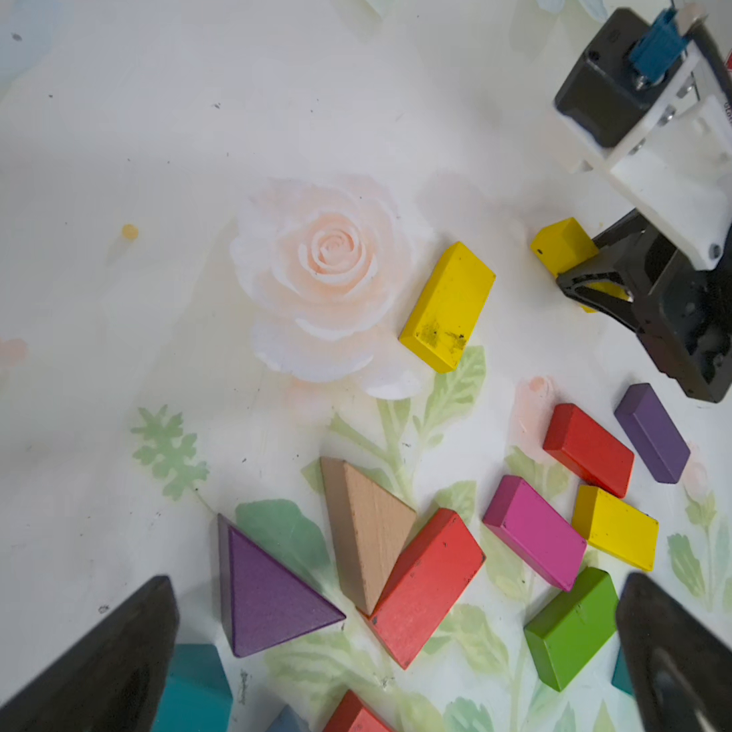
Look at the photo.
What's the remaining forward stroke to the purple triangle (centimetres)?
Approximately 4.3 centimeters.

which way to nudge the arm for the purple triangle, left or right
Left.

